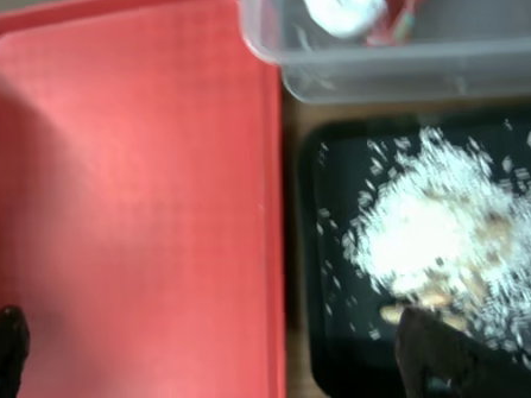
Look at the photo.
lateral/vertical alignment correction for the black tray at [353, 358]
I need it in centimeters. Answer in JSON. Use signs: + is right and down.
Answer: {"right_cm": 10.5, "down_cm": 16.6}
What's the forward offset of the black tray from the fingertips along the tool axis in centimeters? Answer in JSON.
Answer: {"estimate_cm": 13.5}
